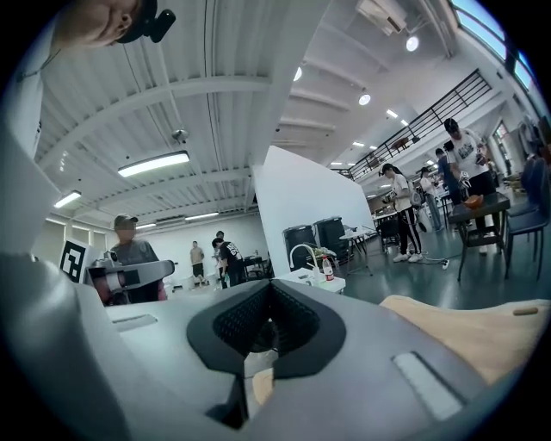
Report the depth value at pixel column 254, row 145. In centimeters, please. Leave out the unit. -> 202.1
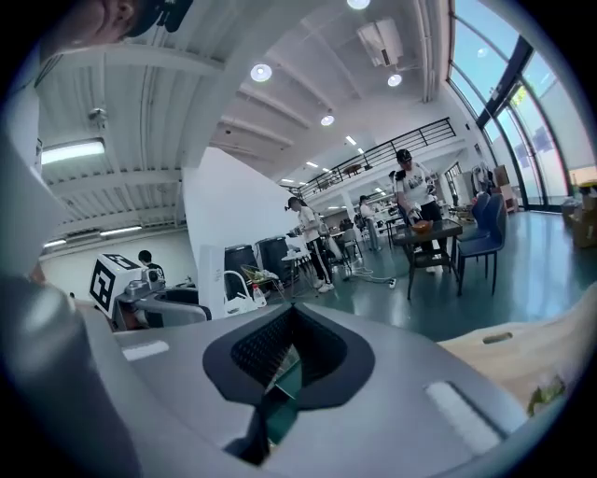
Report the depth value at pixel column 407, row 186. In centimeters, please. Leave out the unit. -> 143.4
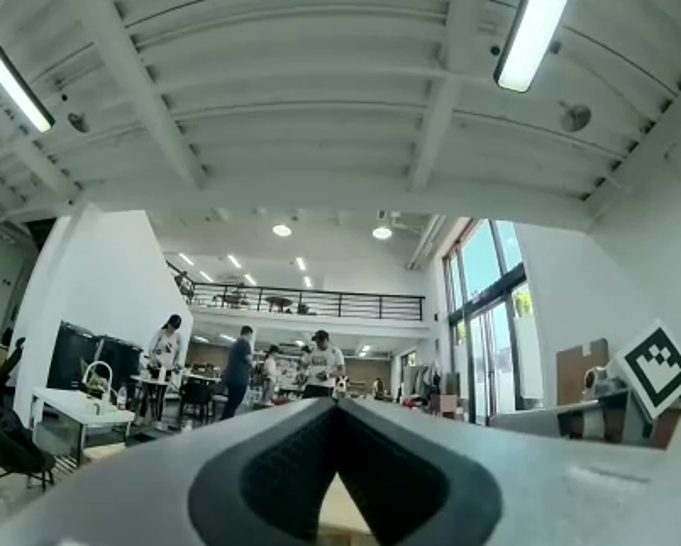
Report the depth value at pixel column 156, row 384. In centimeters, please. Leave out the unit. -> 250.8
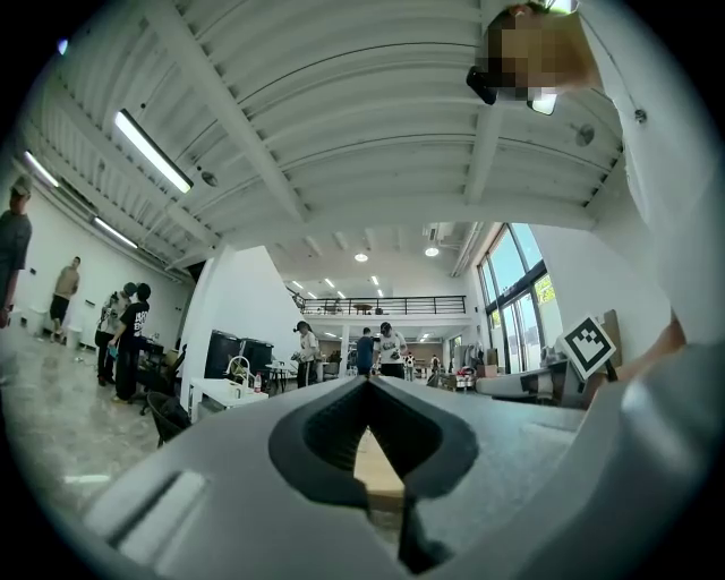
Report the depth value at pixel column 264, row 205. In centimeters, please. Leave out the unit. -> 186.3
